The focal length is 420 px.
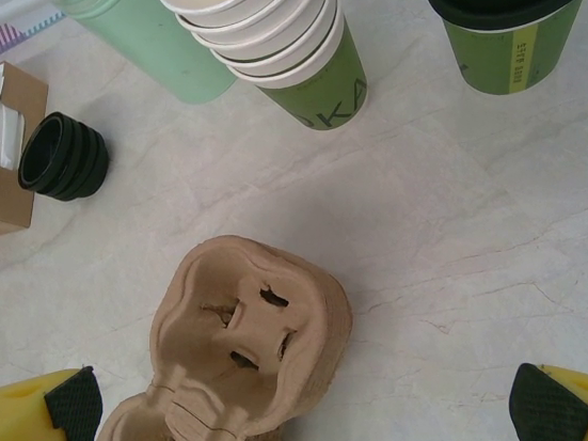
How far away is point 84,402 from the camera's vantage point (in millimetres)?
88

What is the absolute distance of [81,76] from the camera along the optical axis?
55.0 centimetres

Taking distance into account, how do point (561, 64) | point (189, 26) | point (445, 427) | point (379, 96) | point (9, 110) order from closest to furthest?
point (189, 26), point (445, 427), point (561, 64), point (379, 96), point (9, 110)

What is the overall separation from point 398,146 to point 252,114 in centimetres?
15.0

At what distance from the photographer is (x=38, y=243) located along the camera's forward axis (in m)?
0.50

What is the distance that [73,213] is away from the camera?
1.607 ft

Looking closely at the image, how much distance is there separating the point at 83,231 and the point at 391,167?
34.8cm

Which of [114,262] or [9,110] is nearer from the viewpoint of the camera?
[114,262]

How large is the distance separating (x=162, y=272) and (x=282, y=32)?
0.861 feet

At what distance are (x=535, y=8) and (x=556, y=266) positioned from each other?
156 millimetres

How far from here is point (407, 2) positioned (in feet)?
1.20

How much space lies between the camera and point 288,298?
0.27 m

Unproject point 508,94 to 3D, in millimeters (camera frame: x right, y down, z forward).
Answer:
(154, -90, 299)

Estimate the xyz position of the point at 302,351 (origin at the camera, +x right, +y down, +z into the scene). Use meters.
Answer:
(0.005, 0.072, 0.229)

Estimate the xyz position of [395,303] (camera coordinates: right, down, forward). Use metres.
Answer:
(0.074, 0.061, 0.305)

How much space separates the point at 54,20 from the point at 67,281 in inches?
16.62

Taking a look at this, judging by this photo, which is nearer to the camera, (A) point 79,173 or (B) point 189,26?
(B) point 189,26

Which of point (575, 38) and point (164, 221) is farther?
point (164, 221)

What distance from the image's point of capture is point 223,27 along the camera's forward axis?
0.23 metres

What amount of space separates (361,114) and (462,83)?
82mm

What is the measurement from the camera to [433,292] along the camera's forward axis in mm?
296

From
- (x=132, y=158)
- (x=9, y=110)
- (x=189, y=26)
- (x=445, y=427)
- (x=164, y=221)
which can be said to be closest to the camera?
(x=189, y=26)

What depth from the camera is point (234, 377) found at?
264mm
